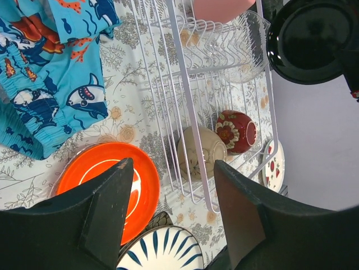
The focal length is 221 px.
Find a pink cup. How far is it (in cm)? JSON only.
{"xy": [216, 8], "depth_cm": 41.8}
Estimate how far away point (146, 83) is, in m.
0.391
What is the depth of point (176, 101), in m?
0.446
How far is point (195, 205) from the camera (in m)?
0.488
